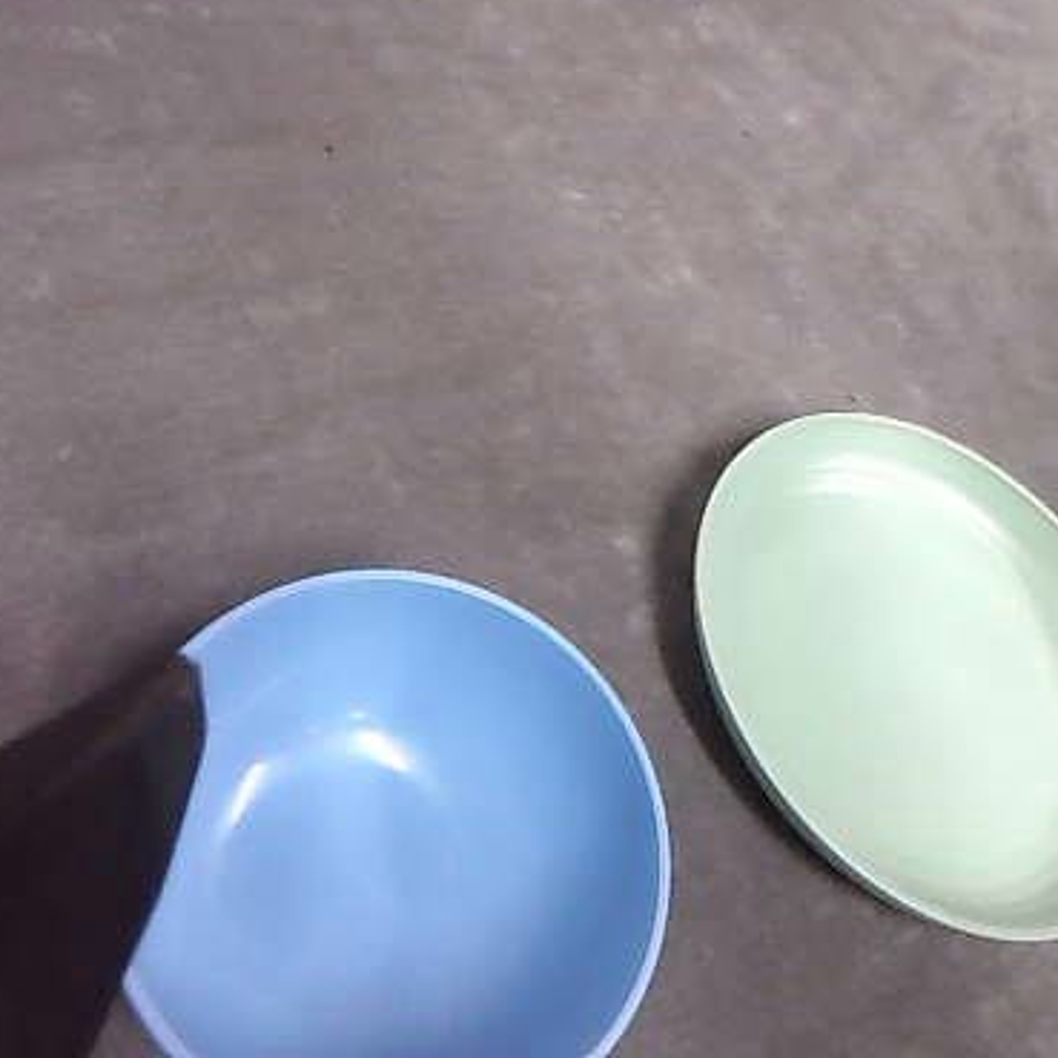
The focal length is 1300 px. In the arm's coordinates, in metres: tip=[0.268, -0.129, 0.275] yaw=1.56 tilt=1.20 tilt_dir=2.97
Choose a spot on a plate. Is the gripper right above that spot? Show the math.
Plate: pixel (933, 672)
Where the gripper would land: below the image
Gap right in the image ≈ 0.201 m
Gap up in the image ≈ 0.204 m
Image right, in the arm's axes = (cos(yaw), sin(yaw)) = (cos(1.56), sin(1.56)) = (0.011, 1.000)
Image up, in the arm's axes = (-sin(yaw), cos(yaw)) = (-1.000, 0.011)
Move = gap right * image right + gap up * image up = 0.201 * (0.011, 1.000) + 0.204 * (-1.000, 0.011) = (-0.202, 0.203) m
Target = tip + move = (0.268, -0.129) + (-0.202, 0.203) = (0.066, 0.074) m
Length of the move = sqrt((-0.202)^2 + 0.203^2) = 0.286 m
Lined up (within 0.02 m)? 0.286 >= 0.02, so no
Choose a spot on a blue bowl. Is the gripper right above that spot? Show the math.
Blue bowl: pixel (422, 855)
Where the gripper would land: below the image
Gap right in the image ≈ 0.024 m
Gap up in the image ≈ 0.099 m
Image right, in the arm's axes = (cos(yaw), sin(yaw)) = (cos(1.56), sin(1.56)) = (0.011, 1.000)
Image up, in the arm's axes = (-sin(yaw), cos(yaw)) = (-1.000, 0.011)
Move = gap right * image right + gap up * image up = 0.024 * (0.011, 1.000) + 0.099 * (-1.000, 0.011) = (-0.099, 0.025) m
Target = tip + move = (0.268, -0.129) + (-0.099, 0.025) = (0.169, -0.104) m
Length of the move = sqrt((-0.099)^2 + 0.025^2) = 0.102 m
Lined up (within 0.02 m)? 0.102 >= 0.02, so no
